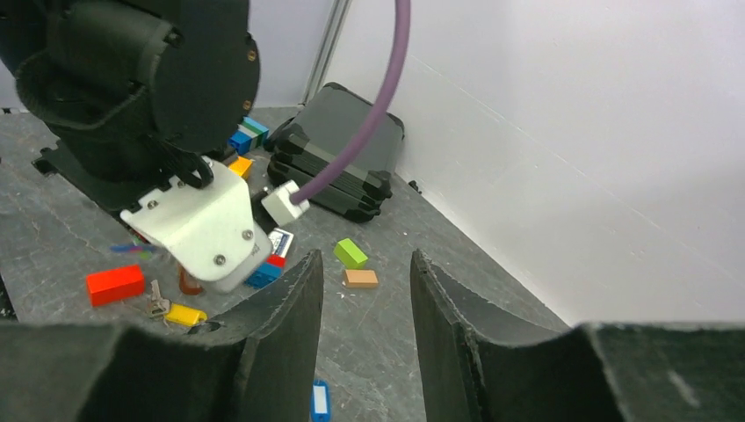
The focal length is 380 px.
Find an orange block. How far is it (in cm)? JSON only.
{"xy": [115, 285], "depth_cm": 40.7}
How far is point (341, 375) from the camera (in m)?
0.460
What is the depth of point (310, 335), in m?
0.111
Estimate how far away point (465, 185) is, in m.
0.834
